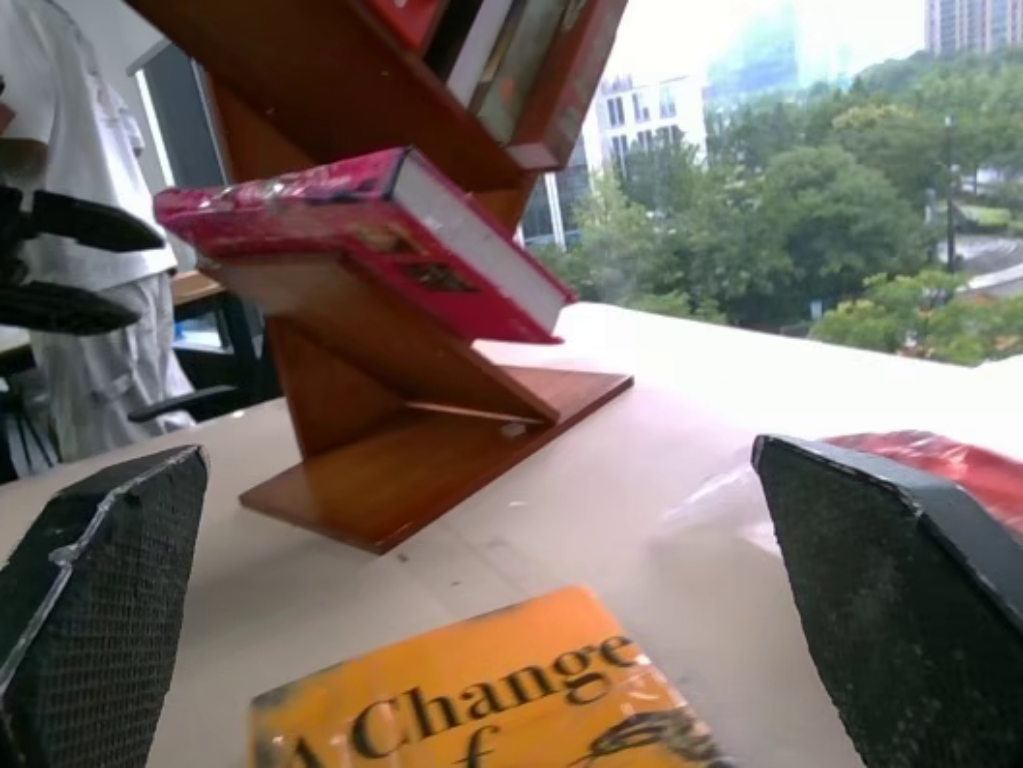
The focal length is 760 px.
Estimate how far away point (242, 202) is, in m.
0.38
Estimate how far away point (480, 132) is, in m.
0.45
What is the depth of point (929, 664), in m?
0.07
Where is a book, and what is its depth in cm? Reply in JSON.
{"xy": [521, 724], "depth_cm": 23.6}
